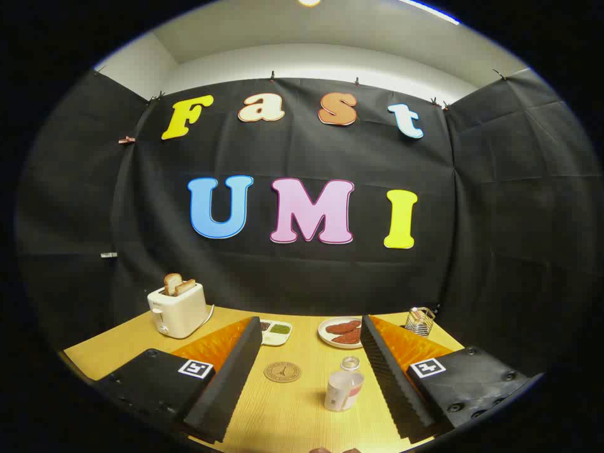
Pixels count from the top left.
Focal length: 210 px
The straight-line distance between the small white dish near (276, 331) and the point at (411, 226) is 76.9 centimeters.
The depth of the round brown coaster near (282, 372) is 37.6 centimeters.
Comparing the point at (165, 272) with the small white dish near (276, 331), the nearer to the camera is the small white dish near (276, 331).
